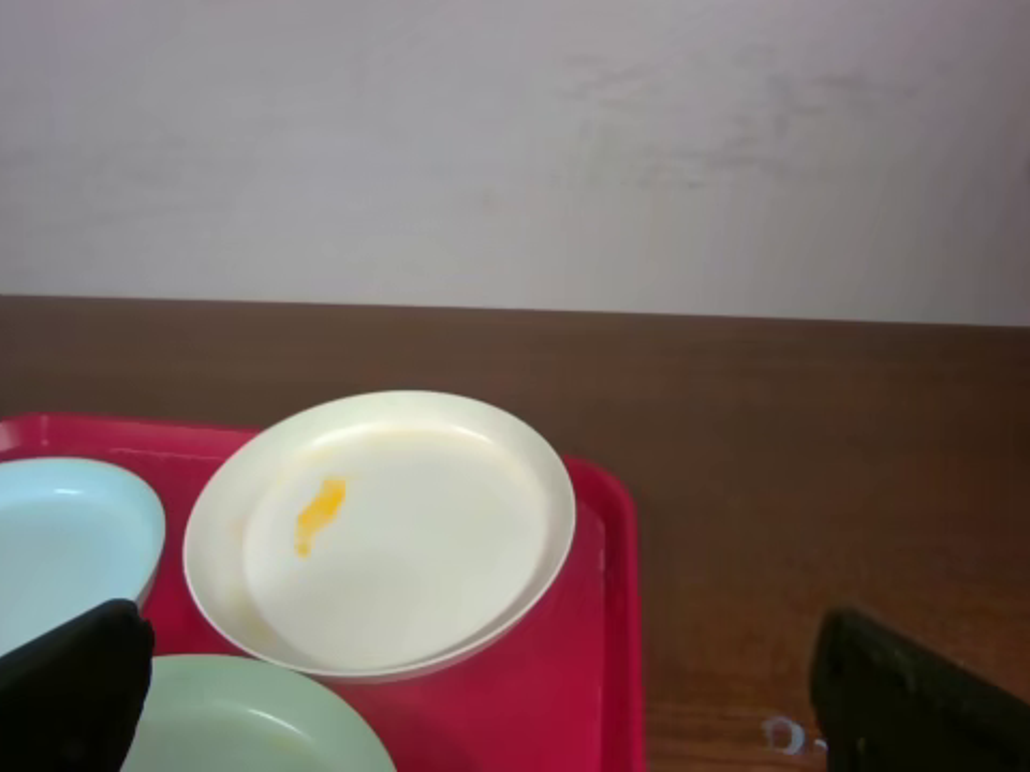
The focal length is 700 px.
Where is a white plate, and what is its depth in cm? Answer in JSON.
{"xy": [376, 597], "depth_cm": 32.4}
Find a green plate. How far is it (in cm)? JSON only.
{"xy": [241, 715], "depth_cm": 26.7}
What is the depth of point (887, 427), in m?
0.450
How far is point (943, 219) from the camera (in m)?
0.545
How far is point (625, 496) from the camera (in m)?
0.361
